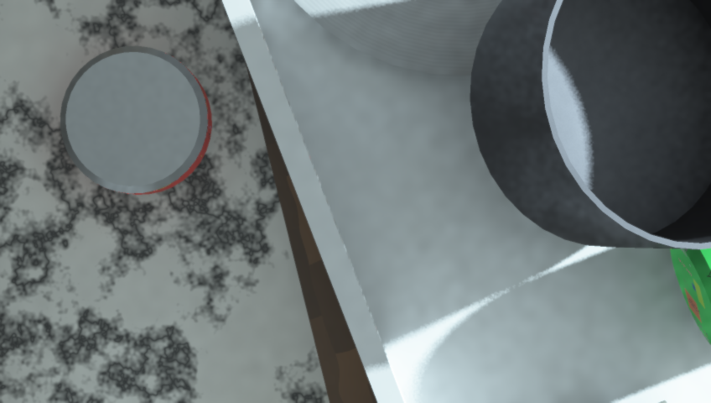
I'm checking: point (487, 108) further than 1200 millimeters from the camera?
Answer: nope
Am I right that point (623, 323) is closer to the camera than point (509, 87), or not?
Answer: nope
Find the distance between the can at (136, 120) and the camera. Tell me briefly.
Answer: That's 867 millimeters.
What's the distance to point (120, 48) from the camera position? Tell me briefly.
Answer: Roughly 871 millimeters.
